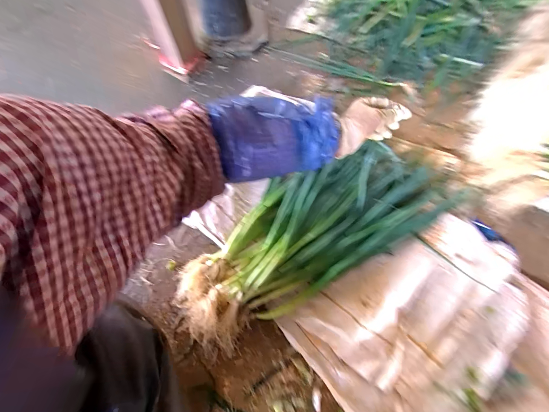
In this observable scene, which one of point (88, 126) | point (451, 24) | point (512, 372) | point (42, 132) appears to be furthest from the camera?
point (451, 24)

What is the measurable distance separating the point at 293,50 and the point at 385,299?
1044 millimetres

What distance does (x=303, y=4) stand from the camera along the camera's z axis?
1139 mm

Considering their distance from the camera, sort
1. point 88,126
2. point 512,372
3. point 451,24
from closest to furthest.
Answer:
1. point 88,126
2. point 512,372
3. point 451,24

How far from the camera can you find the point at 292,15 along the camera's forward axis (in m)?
0.983

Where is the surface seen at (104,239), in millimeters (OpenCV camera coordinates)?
(-135, 26, 184)

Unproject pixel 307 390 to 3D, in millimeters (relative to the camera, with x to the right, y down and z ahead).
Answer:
(78, 437, 551)

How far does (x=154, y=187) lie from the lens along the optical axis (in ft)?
0.735

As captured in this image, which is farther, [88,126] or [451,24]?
[451,24]

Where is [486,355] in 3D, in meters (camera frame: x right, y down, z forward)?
(0.508, 0.358, 0.555)

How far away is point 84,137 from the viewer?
0.173 metres

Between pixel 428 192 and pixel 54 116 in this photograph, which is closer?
pixel 54 116

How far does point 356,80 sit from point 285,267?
0.793m

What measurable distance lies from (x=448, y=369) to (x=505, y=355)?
0.479ft

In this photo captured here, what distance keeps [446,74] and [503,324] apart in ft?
2.982

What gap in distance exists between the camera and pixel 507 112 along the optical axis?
70.0cm

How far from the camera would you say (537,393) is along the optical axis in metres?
0.516

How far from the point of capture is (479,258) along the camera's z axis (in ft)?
2.033

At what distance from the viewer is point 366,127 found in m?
0.396

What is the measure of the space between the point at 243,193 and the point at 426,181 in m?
0.553

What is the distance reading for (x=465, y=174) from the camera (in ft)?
2.366

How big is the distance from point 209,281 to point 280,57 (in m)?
0.941

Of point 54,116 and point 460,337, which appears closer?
point 54,116
